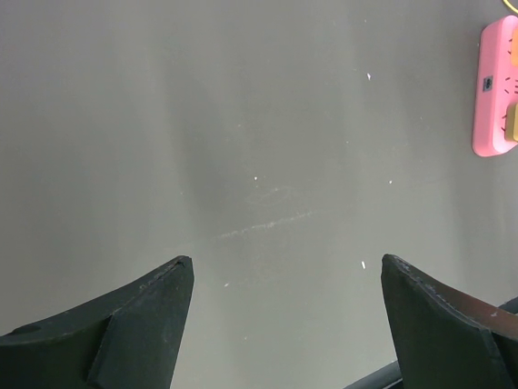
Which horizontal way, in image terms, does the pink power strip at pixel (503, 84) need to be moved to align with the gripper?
left
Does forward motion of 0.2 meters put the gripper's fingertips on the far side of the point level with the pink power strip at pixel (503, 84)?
No.
